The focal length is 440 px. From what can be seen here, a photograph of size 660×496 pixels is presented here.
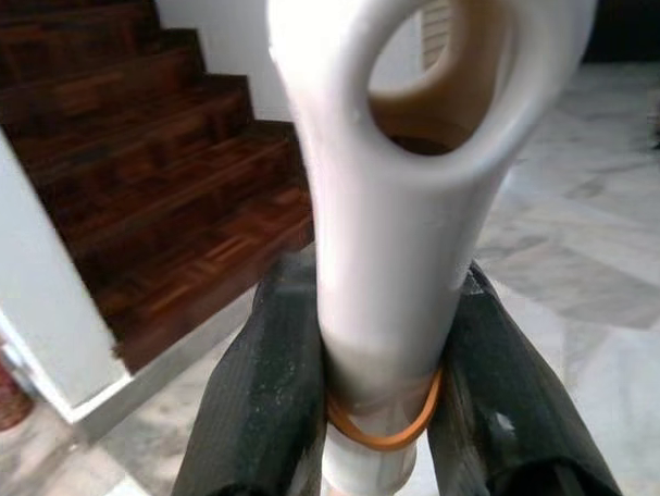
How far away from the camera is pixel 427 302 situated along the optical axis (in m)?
0.058

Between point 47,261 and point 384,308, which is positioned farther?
point 47,261

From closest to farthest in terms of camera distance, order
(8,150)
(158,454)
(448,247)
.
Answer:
(448,247) → (8,150) → (158,454)

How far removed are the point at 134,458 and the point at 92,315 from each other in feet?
1.045

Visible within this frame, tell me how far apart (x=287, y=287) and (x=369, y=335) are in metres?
0.019

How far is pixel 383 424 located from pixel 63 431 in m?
1.222

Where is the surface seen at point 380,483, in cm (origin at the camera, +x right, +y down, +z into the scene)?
(1.1, 5.0, 9.3)

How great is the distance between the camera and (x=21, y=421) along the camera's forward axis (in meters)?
1.080

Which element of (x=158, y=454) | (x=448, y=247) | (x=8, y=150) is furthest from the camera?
(x=158, y=454)

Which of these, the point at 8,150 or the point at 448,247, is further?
the point at 8,150

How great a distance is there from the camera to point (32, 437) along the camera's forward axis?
3.410 ft

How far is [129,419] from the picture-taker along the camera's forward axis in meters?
1.039

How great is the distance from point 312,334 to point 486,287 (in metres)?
0.032

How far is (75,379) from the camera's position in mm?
945

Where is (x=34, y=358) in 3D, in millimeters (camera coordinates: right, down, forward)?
(-585, 218, 884)

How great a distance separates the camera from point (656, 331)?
1.029 m

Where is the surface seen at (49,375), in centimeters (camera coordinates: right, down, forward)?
(-57.0, 26.0, 90.7)

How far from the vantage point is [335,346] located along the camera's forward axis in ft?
0.213

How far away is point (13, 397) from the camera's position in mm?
1059

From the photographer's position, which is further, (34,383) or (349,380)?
(34,383)

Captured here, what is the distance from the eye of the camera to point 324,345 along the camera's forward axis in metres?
0.067

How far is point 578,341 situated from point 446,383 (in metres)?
1.145

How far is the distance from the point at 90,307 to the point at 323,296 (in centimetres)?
101.0
